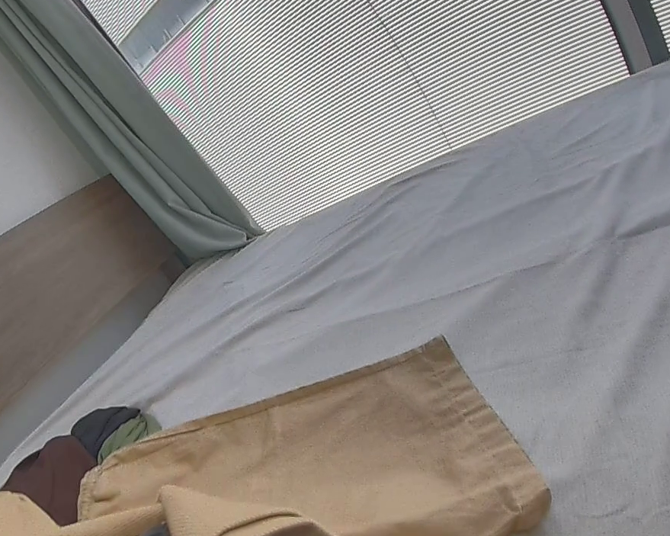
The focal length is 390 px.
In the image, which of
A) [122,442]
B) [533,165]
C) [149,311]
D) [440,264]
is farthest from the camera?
[149,311]

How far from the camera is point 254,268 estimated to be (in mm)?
1015

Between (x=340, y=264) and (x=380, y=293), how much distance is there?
0.598 ft

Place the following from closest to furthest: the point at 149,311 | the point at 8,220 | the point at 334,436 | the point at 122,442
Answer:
the point at 334,436
the point at 122,442
the point at 8,220
the point at 149,311

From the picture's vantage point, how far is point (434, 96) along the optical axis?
3.776 feet

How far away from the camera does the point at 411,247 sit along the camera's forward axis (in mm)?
691

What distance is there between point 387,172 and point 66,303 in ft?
3.479

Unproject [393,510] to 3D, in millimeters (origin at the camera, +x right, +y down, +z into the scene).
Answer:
(53, 170, 265)

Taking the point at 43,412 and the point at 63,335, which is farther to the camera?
the point at 63,335

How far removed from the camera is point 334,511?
286 mm

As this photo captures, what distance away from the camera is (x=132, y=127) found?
3.843 feet

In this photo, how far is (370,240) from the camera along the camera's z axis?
2.676 feet

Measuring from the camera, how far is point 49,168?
1.103 metres

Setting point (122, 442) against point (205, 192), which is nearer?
point (122, 442)

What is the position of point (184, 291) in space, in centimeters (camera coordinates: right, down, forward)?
(-45.7, 6.8, 116.3)

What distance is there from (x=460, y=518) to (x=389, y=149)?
1129mm

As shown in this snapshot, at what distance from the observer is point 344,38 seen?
3.617 feet

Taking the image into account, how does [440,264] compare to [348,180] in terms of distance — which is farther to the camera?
[348,180]

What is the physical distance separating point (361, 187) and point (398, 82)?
0.336 meters

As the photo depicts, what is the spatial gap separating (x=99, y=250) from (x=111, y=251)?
4.9 cm

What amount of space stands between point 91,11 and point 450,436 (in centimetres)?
163.3

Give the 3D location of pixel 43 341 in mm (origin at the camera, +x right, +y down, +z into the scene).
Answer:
(-784, 193, 862)

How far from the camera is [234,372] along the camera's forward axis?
1.918 feet
